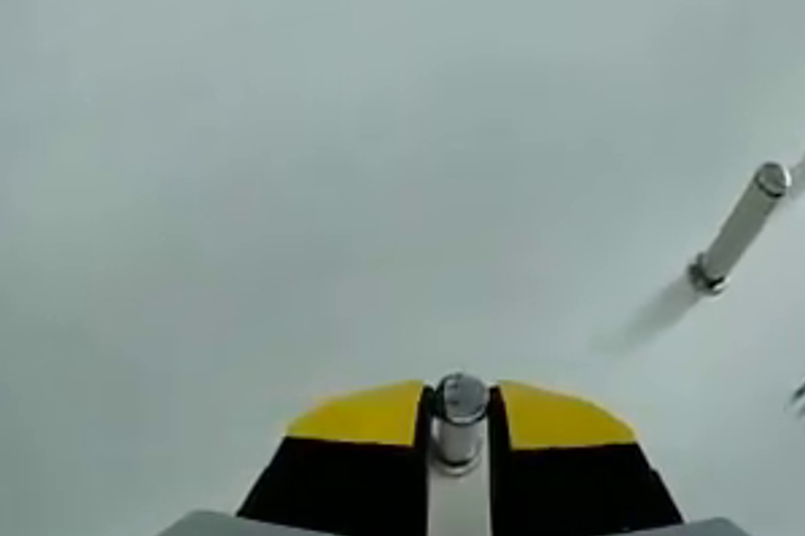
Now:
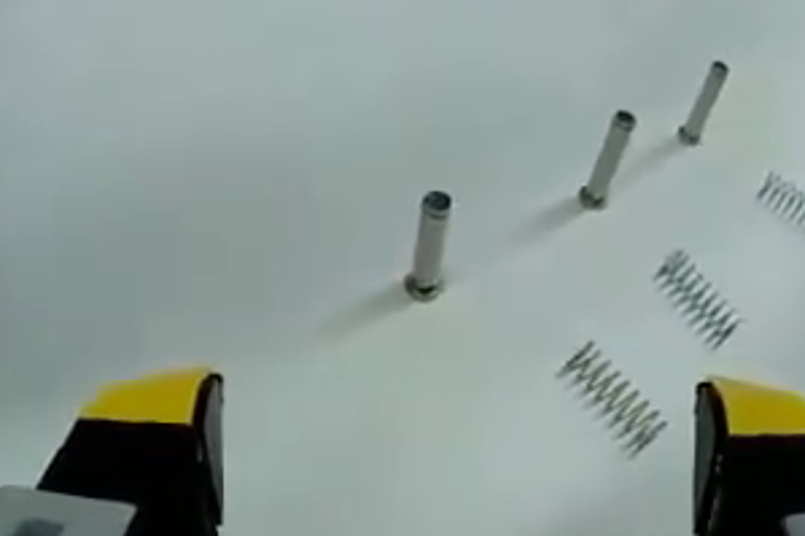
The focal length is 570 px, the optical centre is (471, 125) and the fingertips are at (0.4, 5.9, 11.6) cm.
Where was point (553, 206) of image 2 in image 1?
[659, 291]
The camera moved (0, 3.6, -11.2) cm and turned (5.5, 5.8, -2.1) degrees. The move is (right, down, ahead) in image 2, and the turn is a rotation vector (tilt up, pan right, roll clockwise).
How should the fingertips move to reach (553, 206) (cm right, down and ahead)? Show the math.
Same point in image 1: (659, 291)
Lens distortion: large, but it mostly cancels out here
Without the rotation = (659, 291) rotated by (-5.5, -5.8, 2.1) degrees = (595, 353)
Parallax in y = 353 - 206 = 147 px
Pixels from centre = 353 - 125 = 228 px
Depth = (focal length × move down - pixels from centre × move ahead) / parallax = (570 × 3.6 - 228 × (-11.2)) / 147 = (2052 - (-2553.6)) / 147 = 4605.6 / 147 = 31.3 cm
Right of the camera = (x - centre x) × depth / focal length = (553 - 471) × 31.3 / 570 = 4.5 cm
Down from the camera = (y - centre y) × depth / focal length = (206 - 125) × 31.3 / 570 = 4.4 cm
Offset = (right, down, depth) - fingertips = (4.5, 4.4, 31.3) - (0.4, 5.9, 11.6) = (4.1, -1.5, 19.7) cm
Between the fingers? no
